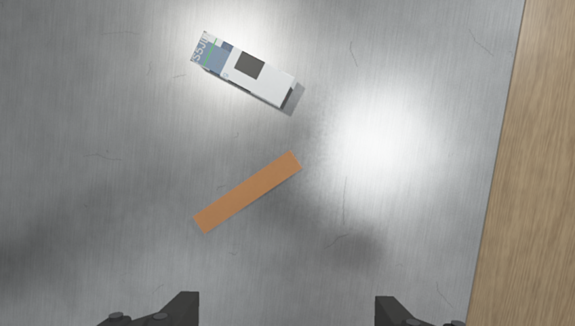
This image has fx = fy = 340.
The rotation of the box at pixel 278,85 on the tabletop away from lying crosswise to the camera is 28 deg.
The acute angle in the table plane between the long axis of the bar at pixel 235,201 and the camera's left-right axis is 34 deg.
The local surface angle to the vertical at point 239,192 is 90 deg.
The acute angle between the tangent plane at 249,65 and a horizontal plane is 0 deg.
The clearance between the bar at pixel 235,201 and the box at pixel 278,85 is 28 mm.
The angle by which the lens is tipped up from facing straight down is 8 deg.
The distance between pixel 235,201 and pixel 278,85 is 84 mm.
